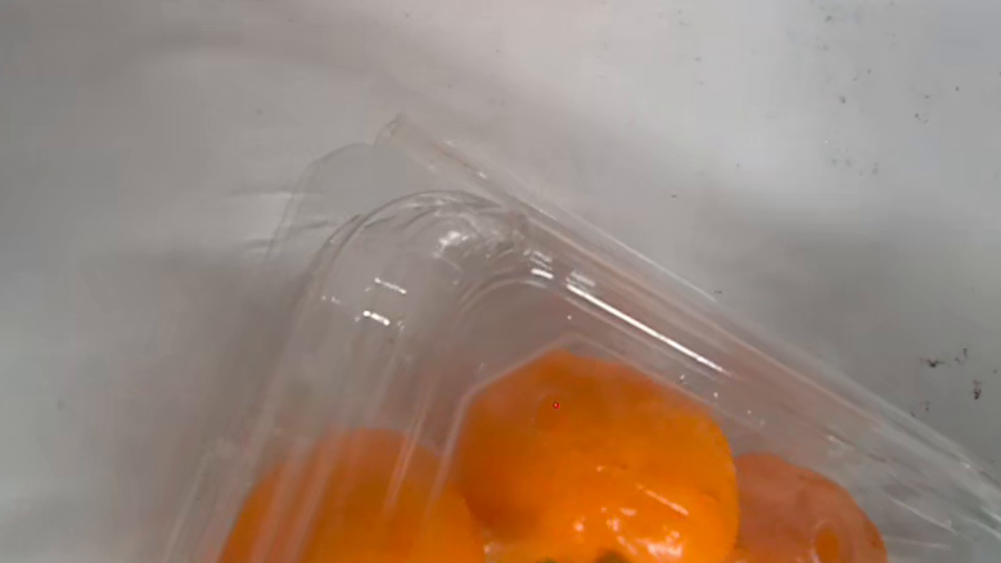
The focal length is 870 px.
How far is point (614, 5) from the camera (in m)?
0.270
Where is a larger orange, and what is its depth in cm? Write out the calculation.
Pixel: (591, 463)
Edge pixels: (463, 422), (733, 539)
Size in pixels = sqrt((733 - 463)**2 + (539 - 422)**2) = 294 px
True size ~ 6.3 cm
Distance from the camera = focal length * true size / size in pixels = 870 * 6.3 / 294 = 18.6 cm
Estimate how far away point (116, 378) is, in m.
0.181
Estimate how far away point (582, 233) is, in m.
0.251
